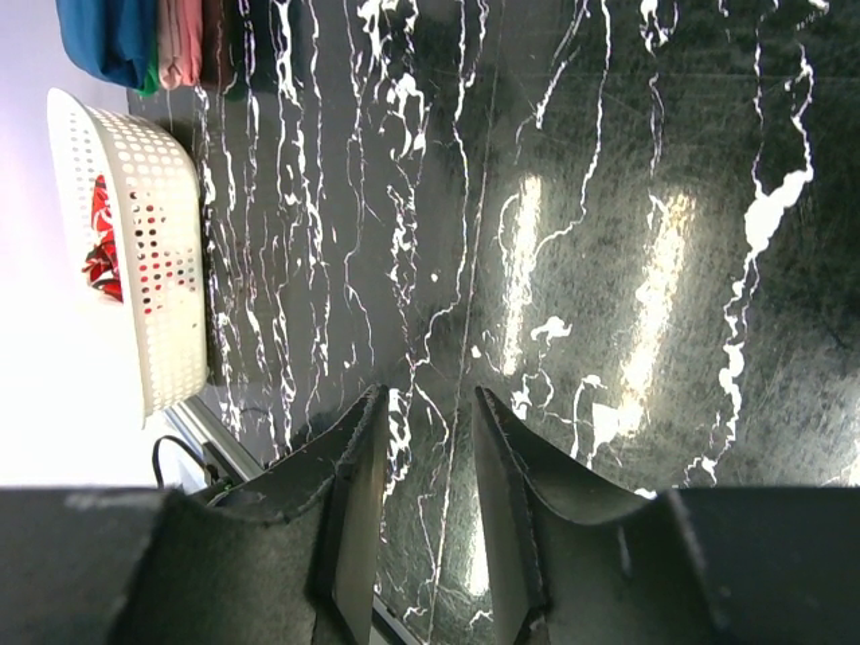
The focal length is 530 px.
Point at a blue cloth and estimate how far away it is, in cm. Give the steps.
Location: (109, 34)
Endpoints: (63, 45), (155, 45)
Apparent size = 155 - 63 = 92 px
Physical size ~ 7.4 cm
Depth = focal length * physical size / apparent size = 530 * 7.4 / 92 = 42.6 cm
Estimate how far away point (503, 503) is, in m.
0.086
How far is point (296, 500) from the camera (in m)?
0.073
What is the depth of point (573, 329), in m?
0.239
